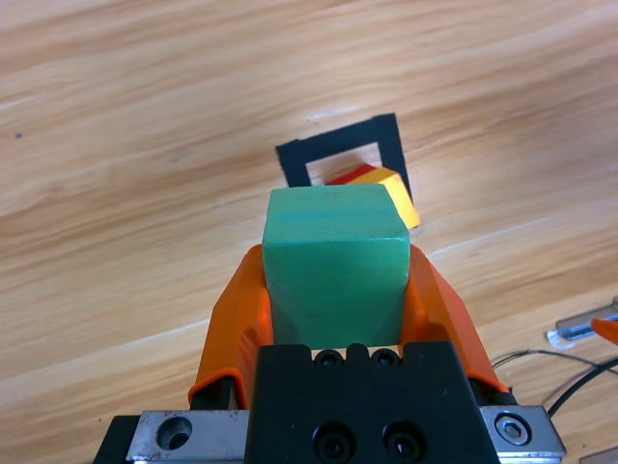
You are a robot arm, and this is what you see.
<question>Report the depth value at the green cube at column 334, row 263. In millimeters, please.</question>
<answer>About 111 mm.</answer>
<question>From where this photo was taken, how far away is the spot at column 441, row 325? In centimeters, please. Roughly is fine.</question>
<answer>That's 10 cm.</answer>
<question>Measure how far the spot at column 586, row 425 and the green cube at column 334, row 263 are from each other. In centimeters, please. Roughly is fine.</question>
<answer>About 49 cm, straight-line.</answer>
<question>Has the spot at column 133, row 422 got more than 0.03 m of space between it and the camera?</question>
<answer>Yep.</answer>
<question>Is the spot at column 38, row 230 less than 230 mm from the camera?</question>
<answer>Nope.</answer>
